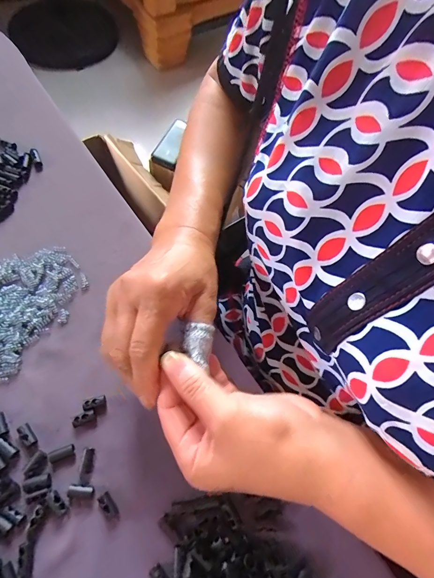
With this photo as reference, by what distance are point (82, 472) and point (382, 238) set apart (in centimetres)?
27.0

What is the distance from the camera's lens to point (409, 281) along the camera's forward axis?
0.169 m

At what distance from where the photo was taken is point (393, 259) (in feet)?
0.573

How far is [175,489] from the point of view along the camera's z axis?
0.830 feet

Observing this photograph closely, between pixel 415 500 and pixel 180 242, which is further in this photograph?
pixel 180 242

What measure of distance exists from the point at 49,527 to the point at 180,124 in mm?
921

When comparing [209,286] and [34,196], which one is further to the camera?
[34,196]

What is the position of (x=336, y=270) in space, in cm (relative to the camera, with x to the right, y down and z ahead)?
(7.4, -1.1, 20.2)

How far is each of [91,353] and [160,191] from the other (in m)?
0.637

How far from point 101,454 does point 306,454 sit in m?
0.172

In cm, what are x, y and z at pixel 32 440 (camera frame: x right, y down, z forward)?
(-14.8, 12.1, 26.2)

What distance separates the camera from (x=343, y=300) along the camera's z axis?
0.638ft

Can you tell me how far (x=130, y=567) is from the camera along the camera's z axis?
235mm

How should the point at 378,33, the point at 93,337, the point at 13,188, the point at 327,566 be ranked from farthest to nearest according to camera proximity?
the point at 13,188, the point at 93,337, the point at 327,566, the point at 378,33

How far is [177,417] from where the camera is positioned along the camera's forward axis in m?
0.214

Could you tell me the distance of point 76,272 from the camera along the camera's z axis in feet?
1.088

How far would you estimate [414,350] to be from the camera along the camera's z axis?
0.537 ft

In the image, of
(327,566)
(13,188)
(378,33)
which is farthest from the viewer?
(13,188)

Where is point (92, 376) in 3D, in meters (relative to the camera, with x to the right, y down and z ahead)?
(-0.111, 0.077, 0.289)

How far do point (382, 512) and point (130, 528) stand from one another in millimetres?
180

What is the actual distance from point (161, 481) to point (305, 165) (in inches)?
9.97

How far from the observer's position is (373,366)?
0.177 m

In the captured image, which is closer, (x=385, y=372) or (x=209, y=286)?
(x=385, y=372)
